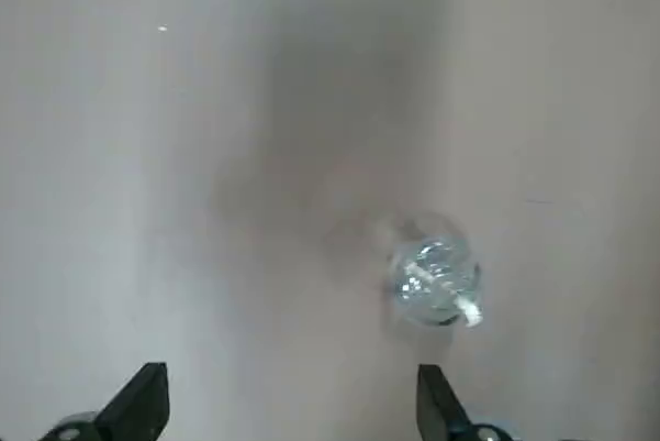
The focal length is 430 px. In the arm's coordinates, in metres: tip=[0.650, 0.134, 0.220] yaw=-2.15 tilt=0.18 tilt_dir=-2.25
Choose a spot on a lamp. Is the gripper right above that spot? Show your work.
Lamp: pixel (436, 280)
Going straight down, the gripper lands at: (268, 255)
Error right in the picture ≈ 0.147 m
Error up in the picture ≈ -0.025 m
Picture right, in the arm's axes = (cos(yaw), sin(yaw)) = (cos(-2.15), sin(-2.15)) = (-0.547, -0.837)
Picture up, in the arm's axes = (-sin(yaw), cos(yaw)) = (0.837, -0.547)
Move = error right × picture right + error up × picture up = 0.147 × (-0.547, -0.837) + (-0.025) × (0.837, -0.547) = (-0.101, -0.109) m
New position = tip + move = (0.650, 0.134) + (-0.101, -0.109) = (0.549, 0.025) m
Length of the move = √((-0.101)² + (-0.109)²) = 0.149 m
Lined up (within 0.02 m)? 0.149 ≥ 0.02, so no
